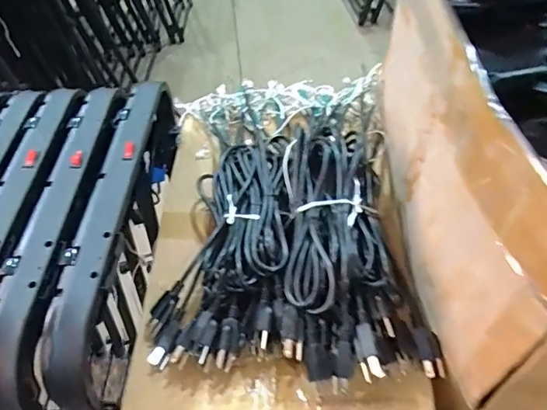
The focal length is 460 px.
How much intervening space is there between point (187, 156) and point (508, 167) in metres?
0.55

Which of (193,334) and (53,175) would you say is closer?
(193,334)

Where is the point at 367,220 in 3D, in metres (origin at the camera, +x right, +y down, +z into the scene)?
(0.111, 0.019, 0.537)

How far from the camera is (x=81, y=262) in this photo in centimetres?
47.4

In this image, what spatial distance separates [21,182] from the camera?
56.6 cm

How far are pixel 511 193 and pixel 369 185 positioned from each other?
26.9 centimetres

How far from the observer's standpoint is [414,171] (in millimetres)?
550

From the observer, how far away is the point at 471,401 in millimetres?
445

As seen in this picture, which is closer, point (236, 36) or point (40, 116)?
point (40, 116)

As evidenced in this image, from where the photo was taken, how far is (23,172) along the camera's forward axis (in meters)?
0.57

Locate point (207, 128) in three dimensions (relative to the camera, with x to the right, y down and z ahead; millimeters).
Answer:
(-115, -132, 789)

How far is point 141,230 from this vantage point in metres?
1.05

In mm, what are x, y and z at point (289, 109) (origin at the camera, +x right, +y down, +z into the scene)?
(27, -162, 779)

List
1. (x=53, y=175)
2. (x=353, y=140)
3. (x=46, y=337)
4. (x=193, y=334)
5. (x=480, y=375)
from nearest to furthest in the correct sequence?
(x=480, y=375) < (x=46, y=337) < (x=193, y=334) < (x=53, y=175) < (x=353, y=140)

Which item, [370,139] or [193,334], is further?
[370,139]

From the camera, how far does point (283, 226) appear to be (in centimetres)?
59.3

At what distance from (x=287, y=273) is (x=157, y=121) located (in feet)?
1.25

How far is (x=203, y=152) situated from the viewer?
2.478 ft

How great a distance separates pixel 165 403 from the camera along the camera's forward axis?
1.644 feet

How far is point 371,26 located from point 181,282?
7.439 feet

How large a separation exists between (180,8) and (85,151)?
2.32 m

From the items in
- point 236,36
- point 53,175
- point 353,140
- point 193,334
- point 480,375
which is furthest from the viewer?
point 236,36

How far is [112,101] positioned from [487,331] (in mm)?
546
